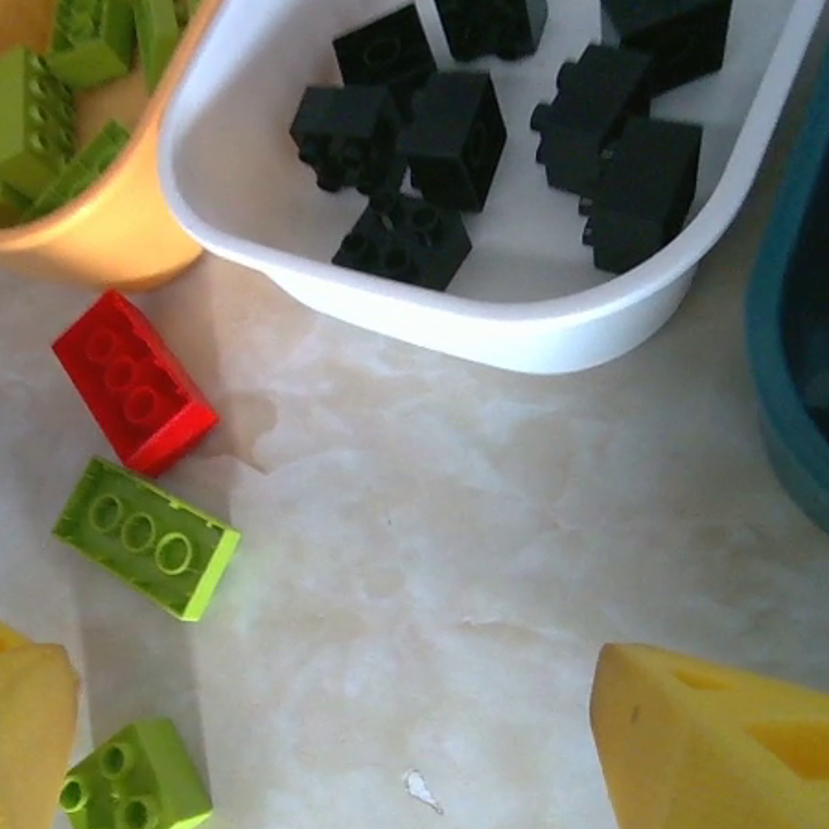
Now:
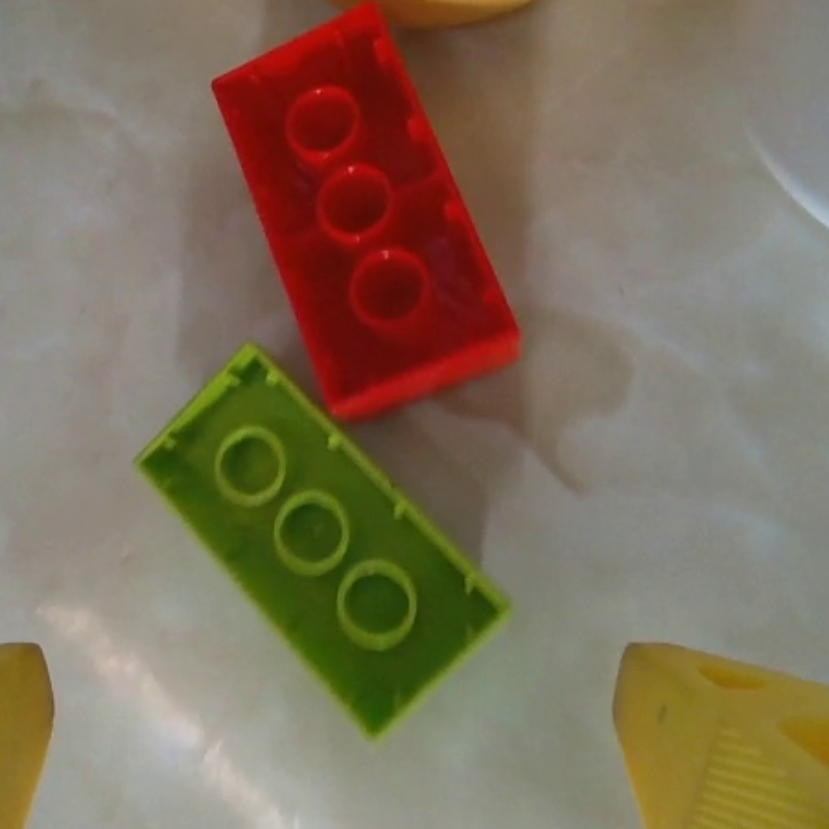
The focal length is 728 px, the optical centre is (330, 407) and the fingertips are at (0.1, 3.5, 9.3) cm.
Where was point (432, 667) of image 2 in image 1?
[202, 572]
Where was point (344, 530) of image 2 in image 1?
[152, 525]
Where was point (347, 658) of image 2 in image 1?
[169, 588]
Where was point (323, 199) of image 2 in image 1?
[107, 376]
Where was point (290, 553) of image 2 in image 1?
[130, 547]
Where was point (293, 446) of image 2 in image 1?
[124, 496]
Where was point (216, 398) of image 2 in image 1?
[85, 489]
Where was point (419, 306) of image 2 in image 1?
[154, 407]
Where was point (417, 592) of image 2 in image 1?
[190, 540]
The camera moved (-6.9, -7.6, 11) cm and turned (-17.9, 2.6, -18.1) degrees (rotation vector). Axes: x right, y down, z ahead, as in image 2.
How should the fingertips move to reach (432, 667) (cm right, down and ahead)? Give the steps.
In image 1: (202, 572)
Lens distortion: small
Corrected for the turn = (202, 572) rotated by (17.9, -2.6, 18.1) degrees = (161, 293)
Shift in y = 293 - 667 = -374 px
Pixels from centre = 293 - 407 = -114 px
Depth = (focal length · move down - pixels from centre · move ahead) / shift = (728 · (-7.6) - (-114) · 11) / (-374) = (-5532.8 - (-1254)) / (-374) = -4278.8 / (-374) = 11.4 cm
Right of the camera = (x - centre x) · depth / focal length = (432 - 330) · 11.4 / 728 = 1.6 cm
Down from the camera = (y - centre y) · depth / focal length = (667 - 407) · 11.4 / 728 = 4.1 cm
Offset = (right, down, depth) - fingertips = (1.6, 4.1, 11.4) - (0.1, 3.5, 9.3) = (1.5, 0.6, 2.1) cm
If I closed now, would that point be between the fingertips? no
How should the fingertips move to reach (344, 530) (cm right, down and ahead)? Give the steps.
In image 1: (152, 525)
Lens distortion: small
Corrected for the turn = (152, 525) rotated by (17.9, -2.6, 18.1) degrees = (122, 231)
Shift in y = 231 - 530 = -299 px
Pixels from centre = 231 - 407 = -176 px
Depth = (focal length · move down - pixels from centre · move ahead) / shift = (728 · (-7.6) - (-176) · 11) / (-299) = (-5532.8 - (-1936)) / (-299) = -3596.8 / (-299) = 12.0 cm
Right of the camera = (x - centre x) · depth / focal length = (344 - 330) · 12.0 / 728 = 0.2 cm
Down from the camera = (y - centre y) · depth / focal length = (530 - 407) · 12.0 / 728 = 2.0 cm
Offset = (right, down, depth) - fingertips = (0.2, 2.0, 12.0) - (0.1, 3.5, 9.3) = (0.1, -1.5, 2.7) cm
If I closed now, would that point be between the fingertips? no
